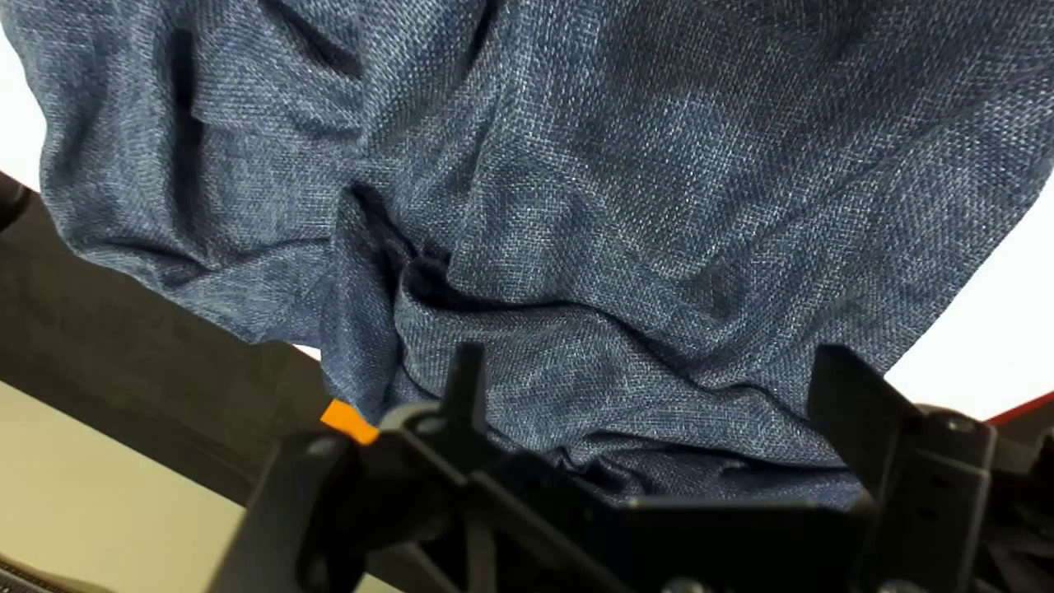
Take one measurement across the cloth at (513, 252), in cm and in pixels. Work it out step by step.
True size: about 63.0 cm
Edges: (77, 252), (988, 252)
Apparent size = 988 - 77 = 911 px
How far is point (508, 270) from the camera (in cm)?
41.0
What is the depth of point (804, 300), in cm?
38.2
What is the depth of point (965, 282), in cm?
35.5
